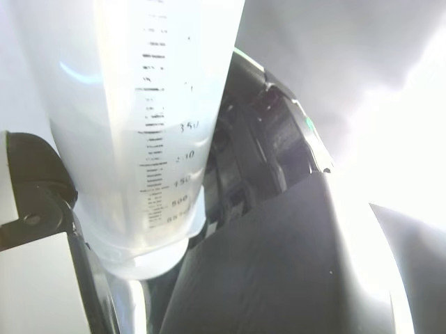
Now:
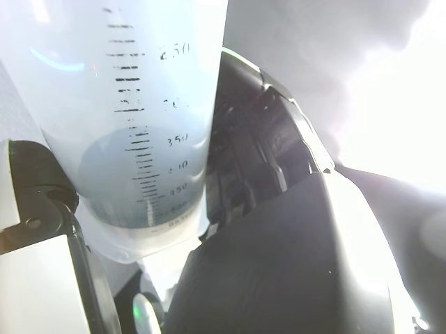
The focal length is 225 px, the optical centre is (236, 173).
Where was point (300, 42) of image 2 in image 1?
[305, 77]
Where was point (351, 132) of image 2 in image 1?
[350, 162]
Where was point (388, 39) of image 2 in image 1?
[387, 80]
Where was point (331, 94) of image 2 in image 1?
[332, 126]
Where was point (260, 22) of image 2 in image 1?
[269, 56]
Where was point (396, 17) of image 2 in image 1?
[395, 62]
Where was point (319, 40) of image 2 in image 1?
[324, 76]
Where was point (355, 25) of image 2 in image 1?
[358, 66]
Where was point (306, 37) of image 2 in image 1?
[311, 73]
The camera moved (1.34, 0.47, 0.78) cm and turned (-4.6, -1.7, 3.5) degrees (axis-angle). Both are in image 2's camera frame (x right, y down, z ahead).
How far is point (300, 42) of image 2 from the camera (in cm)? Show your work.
Match in image 1: (305, 77)
Lens distortion: small
Without the rotation = (305, 77) rotated by (4.6, 1.7, -3.5) degrees = (308, 49)
Parallax in x = 308 - 300 = 8 px, too small to triangulate
Depth ≈ 27.8 cm
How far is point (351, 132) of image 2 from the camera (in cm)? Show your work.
Match in image 1: (350, 162)
Lens distortion: small
Without the rotation = (350, 162) rotated by (4.6, 1.7, -3.5) degrees = (358, 136)
Parallax in x = 358 - 351 = 7 px, too small to triangulate
Depth ≈ 32.8 cm
